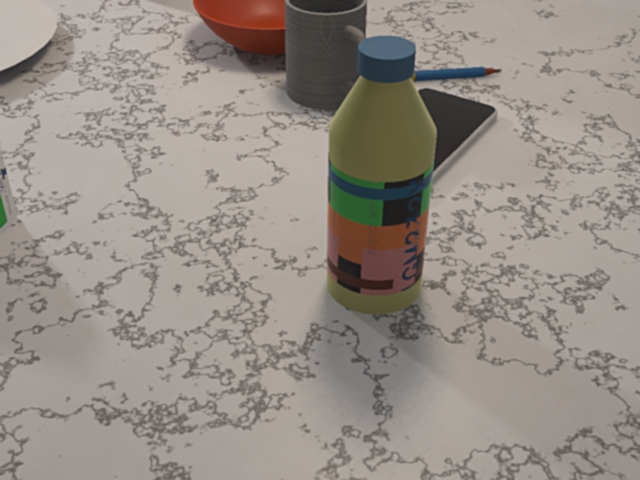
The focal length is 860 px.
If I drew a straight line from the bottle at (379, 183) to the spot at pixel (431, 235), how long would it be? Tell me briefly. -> Roughly 13.1 cm.
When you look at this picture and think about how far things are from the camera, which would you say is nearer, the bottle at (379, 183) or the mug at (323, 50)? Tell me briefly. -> Closer: the bottle
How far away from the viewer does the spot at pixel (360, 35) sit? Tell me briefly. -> 66.9 cm.
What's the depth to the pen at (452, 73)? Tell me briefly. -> Depth: 76.3 cm.
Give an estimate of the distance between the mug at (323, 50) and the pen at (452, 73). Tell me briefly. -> The distance is about 13.6 cm.
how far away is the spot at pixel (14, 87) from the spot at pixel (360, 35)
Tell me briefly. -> approx 31.2 cm
